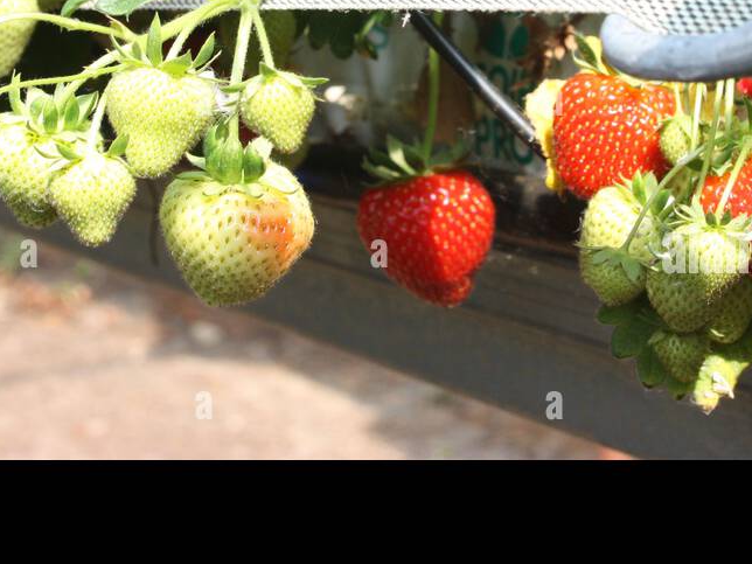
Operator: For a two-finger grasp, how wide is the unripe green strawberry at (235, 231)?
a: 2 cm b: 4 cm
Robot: b
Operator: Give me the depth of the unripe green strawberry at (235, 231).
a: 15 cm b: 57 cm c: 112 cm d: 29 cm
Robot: b
